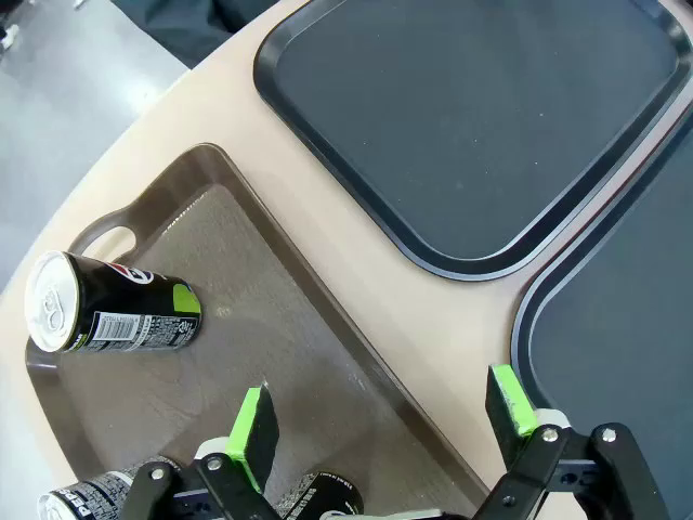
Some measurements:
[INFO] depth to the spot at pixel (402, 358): 237 mm.
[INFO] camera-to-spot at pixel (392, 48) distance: 264 mm.
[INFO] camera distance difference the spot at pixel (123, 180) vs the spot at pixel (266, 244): 40 mm.
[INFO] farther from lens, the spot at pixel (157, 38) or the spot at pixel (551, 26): The spot at pixel (157, 38).
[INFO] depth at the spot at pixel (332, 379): 242 mm.
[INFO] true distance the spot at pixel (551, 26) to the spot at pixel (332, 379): 314 mm.
